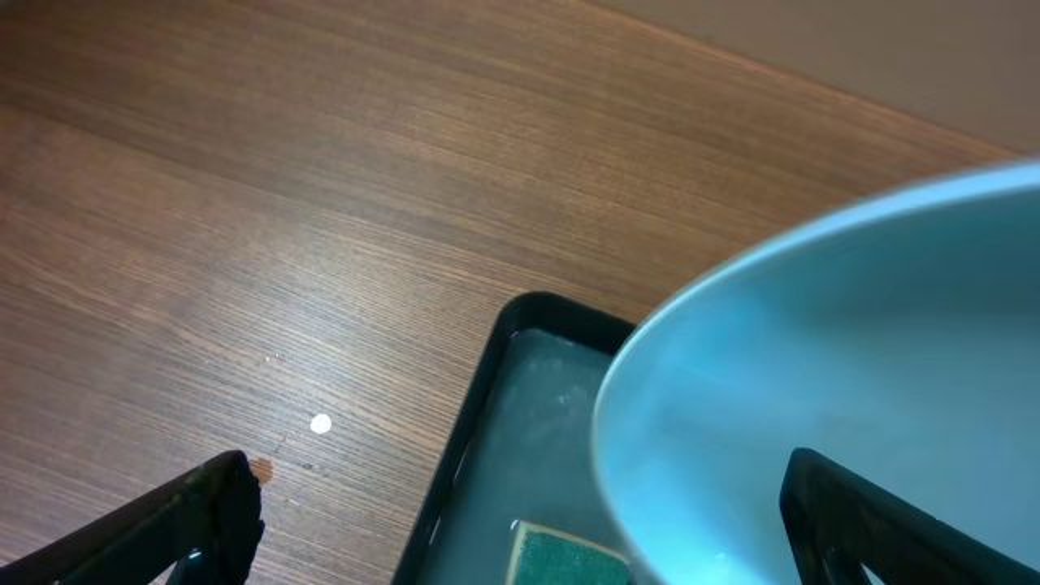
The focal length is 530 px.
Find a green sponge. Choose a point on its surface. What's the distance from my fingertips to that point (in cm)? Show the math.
Where the fingertips would meet: at (515, 479), depth ≈ 9.5 cm
Green sponge: at (558, 559), depth ≈ 27.2 cm
Forward = object depth - fingertip depth = 27.2 - 9.5 = 17.7 cm
Right of the fingertips ≈ 2.0 cm
Down from the fingertips ≈ 10.4 cm
Distance = sqrt(forward^2 + right^2 + down^2) = sqrt(17.7^2 + 2.0^2 + 10.4^2) = 20.6 cm
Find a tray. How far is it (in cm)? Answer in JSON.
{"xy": [514, 470], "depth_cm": 29.1}
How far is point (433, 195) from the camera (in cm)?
35.5
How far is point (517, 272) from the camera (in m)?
0.340
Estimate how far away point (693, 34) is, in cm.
42.8
